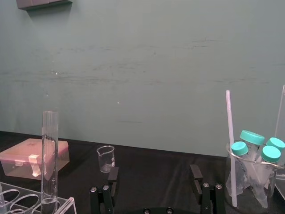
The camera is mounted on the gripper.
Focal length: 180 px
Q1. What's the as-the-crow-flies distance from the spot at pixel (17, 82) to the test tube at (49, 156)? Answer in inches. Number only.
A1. 38.2

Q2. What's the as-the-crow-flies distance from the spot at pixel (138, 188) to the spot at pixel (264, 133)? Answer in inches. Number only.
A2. 22.2

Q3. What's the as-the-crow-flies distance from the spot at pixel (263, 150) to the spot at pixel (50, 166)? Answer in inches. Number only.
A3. 10.8

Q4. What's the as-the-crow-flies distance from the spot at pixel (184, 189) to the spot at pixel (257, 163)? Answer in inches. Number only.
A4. 5.7

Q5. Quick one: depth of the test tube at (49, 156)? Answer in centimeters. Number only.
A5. 20.0

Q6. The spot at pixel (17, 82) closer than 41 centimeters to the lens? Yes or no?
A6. no

